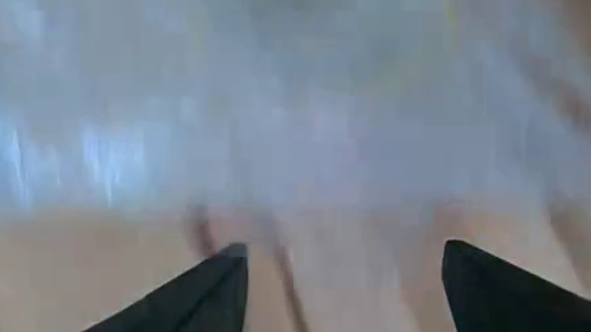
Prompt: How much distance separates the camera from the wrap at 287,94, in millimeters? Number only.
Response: 240

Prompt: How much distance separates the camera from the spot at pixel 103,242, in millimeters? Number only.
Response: 209

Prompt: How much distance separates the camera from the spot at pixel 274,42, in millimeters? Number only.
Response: 249

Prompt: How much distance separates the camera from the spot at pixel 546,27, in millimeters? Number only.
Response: 268

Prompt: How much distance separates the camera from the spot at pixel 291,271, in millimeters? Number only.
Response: 212

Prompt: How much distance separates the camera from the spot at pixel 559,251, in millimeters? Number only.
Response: 226

